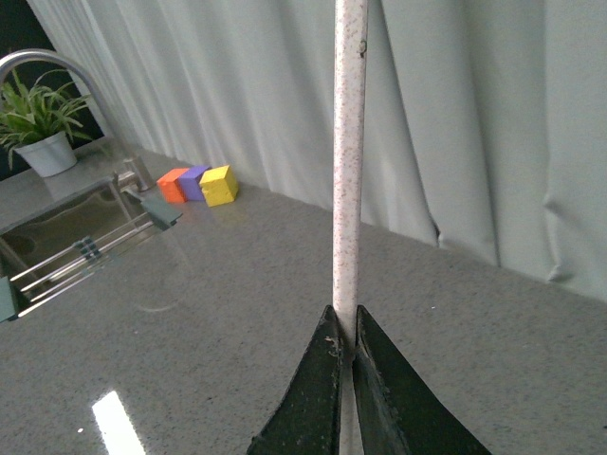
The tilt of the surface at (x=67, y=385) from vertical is 90 degrees.
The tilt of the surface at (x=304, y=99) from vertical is 1 degree.
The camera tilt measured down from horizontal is 32 degrees.
